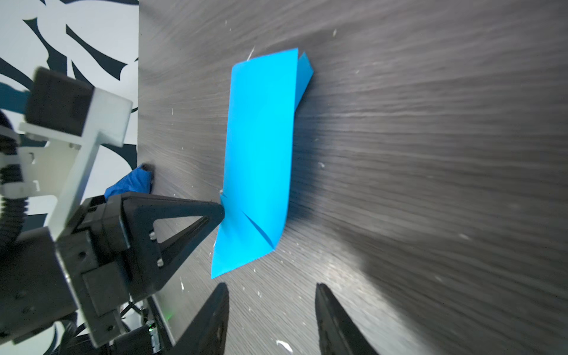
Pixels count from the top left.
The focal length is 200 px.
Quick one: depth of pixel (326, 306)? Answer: That's 0.074 meters.
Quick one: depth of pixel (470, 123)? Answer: That's 0.075 meters.
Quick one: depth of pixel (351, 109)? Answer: That's 0.107 meters.
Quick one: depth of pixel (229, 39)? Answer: That's 0.189 meters.
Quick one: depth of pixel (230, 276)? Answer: That's 0.196 meters.
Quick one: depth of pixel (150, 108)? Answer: That's 0.392 meters.
